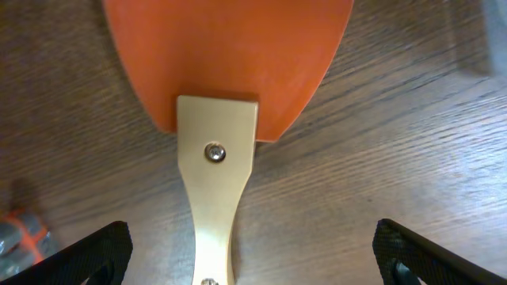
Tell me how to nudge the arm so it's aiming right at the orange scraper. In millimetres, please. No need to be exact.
left: 10 mm and up: 57 mm
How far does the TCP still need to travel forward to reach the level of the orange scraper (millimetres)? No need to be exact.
about 36 mm
